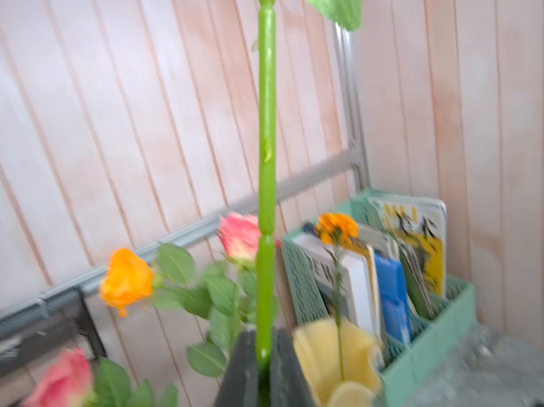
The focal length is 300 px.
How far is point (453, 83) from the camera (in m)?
0.626
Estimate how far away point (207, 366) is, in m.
0.329
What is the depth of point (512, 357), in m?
0.583
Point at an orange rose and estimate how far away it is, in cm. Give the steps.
Position in the image: (127, 282)
Endpoints: (108, 269), (144, 297)
Apparent span = sqrt((144 - 108)^2 + (297 - 269)^2) = 46 px
Actual span ≈ 5.2 cm
Distance from the camera = focal length * actual span / apparent span = 300 * 5.2 / 46 = 33.9 cm
